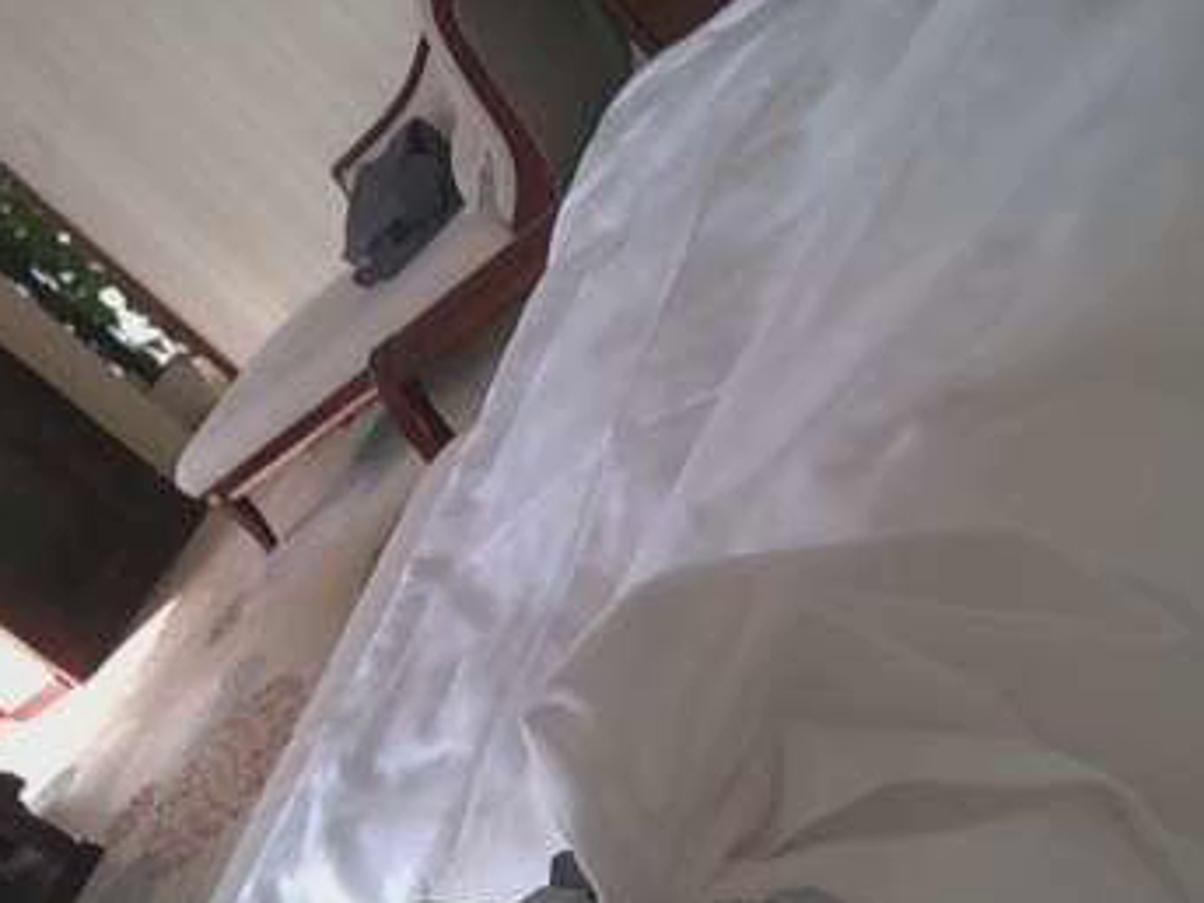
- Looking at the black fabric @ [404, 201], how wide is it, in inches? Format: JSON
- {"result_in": 10.0}
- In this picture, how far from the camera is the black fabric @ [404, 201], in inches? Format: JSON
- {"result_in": 135.4}
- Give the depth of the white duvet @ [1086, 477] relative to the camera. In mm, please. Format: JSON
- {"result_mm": 349}
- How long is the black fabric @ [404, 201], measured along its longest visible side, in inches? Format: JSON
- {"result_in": 14.9}
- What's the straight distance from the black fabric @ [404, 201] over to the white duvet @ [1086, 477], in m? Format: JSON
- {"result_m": 3.263}
